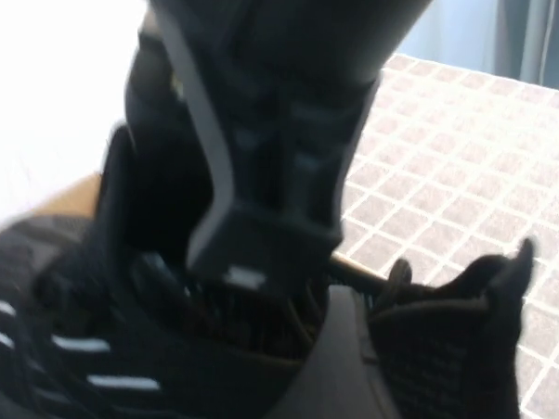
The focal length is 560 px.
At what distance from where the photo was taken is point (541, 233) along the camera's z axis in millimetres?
526

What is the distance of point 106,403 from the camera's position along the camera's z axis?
159 mm

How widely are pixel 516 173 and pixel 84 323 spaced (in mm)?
536

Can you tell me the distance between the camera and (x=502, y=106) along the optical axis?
0.692m

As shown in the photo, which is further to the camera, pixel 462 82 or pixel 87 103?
pixel 462 82

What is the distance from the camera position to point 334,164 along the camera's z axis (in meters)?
0.115

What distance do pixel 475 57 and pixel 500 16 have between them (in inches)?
4.36

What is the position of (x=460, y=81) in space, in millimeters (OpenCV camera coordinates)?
(240, -171, 753)

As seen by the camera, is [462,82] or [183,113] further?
[462,82]

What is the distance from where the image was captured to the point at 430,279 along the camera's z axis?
1.652 ft

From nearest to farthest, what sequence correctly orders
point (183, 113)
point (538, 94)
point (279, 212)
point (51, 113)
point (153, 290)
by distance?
point (279, 212) < point (183, 113) < point (153, 290) < point (51, 113) < point (538, 94)

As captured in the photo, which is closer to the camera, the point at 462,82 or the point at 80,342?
the point at 80,342

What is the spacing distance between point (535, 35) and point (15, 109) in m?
1.142

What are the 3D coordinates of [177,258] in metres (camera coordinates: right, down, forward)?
(-0.029, 0.014, 0.161)

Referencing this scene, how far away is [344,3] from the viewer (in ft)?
0.320

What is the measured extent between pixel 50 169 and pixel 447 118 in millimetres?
457

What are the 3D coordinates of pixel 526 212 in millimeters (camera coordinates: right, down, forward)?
(240, 3, 549)

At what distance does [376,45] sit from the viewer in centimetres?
10.6

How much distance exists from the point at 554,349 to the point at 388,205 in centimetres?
21.4

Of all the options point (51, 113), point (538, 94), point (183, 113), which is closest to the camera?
point (183, 113)

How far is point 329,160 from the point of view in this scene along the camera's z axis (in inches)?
4.50

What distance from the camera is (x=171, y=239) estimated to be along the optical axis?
160 millimetres

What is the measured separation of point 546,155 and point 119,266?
0.569 m
